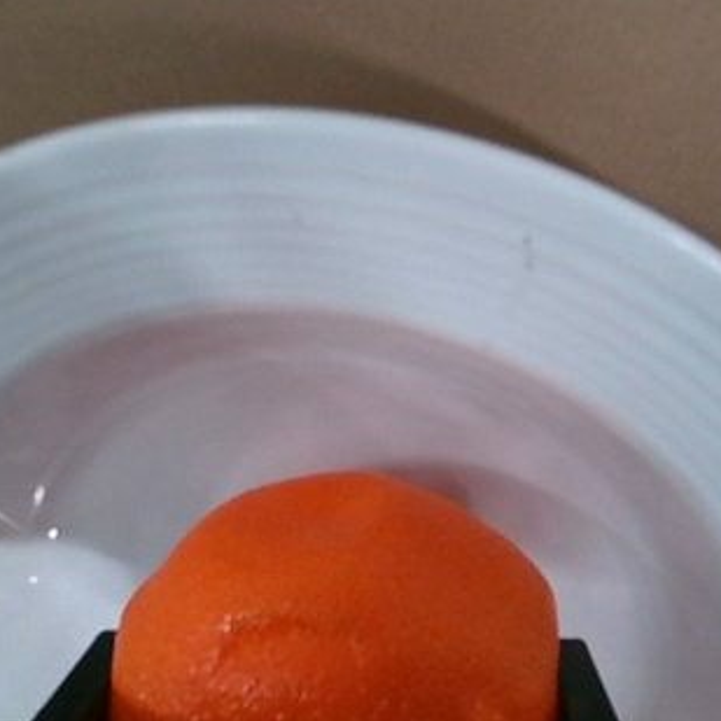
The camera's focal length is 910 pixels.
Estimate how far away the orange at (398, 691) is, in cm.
13.1
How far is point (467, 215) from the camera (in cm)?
12.4
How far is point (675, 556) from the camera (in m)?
0.16
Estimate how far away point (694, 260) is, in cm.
12.0
